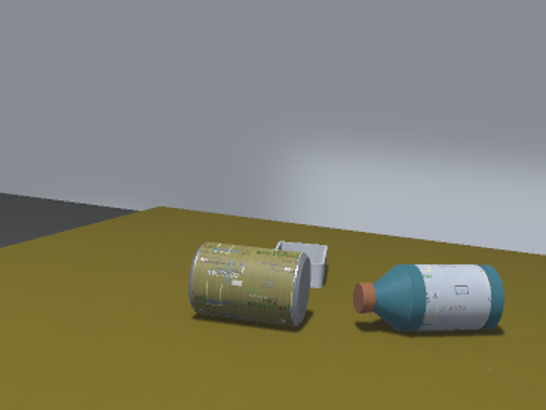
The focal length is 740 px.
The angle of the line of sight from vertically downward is 81°.
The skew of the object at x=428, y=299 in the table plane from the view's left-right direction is 13°.
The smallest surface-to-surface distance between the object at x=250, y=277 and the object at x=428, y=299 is 4.7 centimeters.
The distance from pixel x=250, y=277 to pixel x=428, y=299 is 17.5 centimeters.
